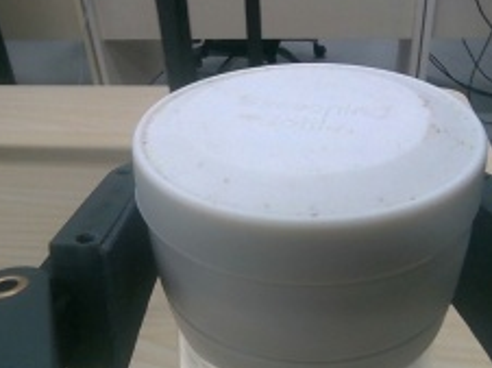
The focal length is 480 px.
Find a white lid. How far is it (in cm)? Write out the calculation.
Location: (314, 142)
Edge pixels: (136, 142), (484, 142)
Apparent size = 484 - 136 = 348 px
True size ≈ 5.0 cm
Depth = focal length * true size / apparent size = 480 * 5.0 / 348 = 6.9 cm
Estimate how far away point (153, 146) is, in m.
0.069
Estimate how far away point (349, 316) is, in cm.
6.1
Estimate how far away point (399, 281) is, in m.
0.060
